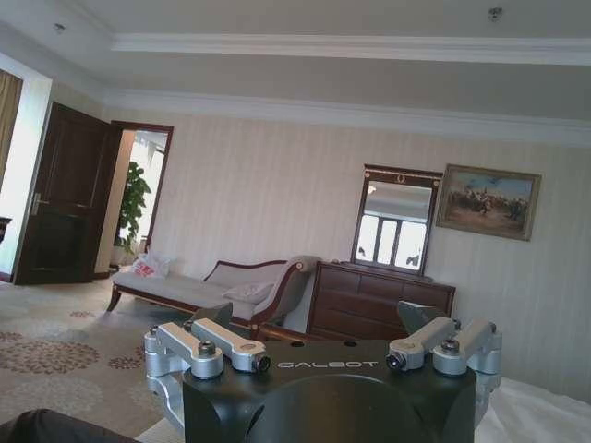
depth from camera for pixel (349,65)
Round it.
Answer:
Looks like 2.9 metres.
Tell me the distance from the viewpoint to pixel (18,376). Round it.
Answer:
The camera is 2.0 metres from pixel (18,376).
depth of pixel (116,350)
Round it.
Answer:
About 2.6 metres from the camera.
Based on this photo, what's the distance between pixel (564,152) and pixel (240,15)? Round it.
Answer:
Somewhere around 3.0 metres.
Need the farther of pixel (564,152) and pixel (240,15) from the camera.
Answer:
Pixel (564,152) is farther.
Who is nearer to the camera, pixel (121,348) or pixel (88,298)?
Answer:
It's pixel (121,348).
